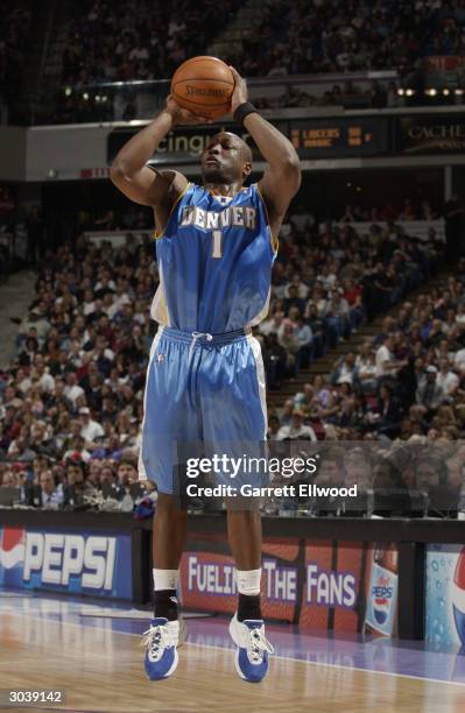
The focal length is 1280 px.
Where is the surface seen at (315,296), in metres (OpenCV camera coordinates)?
(1.23, -0.89, 19.08)

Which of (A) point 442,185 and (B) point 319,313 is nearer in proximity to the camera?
(B) point 319,313

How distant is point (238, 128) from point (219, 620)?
12.3 m

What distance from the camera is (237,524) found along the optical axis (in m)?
5.98

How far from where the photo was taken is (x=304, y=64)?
928 inches

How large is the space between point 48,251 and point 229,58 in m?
5.27

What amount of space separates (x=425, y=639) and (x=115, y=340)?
1096 centimetres

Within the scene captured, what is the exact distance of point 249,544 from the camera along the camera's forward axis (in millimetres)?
6000

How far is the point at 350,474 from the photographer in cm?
1072

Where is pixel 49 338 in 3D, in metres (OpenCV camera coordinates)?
(-2.98, -0.29, 20.88)

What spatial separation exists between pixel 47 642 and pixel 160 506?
12.6 ft

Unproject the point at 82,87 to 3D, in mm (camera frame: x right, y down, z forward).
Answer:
(-2795, -4993, 23844)

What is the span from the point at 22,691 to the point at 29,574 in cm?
805

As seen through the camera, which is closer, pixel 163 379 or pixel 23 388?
pixel 163 379

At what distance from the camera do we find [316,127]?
843 inches

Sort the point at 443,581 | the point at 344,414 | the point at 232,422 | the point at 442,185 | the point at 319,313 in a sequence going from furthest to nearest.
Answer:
the point at 442,185
the point at 319,313
the point at 344,414
the point at 443,581
the point at 232,422

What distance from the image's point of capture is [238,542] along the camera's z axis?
237 inches

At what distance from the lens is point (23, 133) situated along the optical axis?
26.4 meters

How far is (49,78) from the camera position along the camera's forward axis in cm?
2758

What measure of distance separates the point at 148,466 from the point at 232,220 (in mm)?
1218

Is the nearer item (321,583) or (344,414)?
(321,583)

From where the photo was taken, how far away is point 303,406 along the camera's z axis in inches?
629

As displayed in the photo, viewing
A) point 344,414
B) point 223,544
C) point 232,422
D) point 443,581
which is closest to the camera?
point 232,422
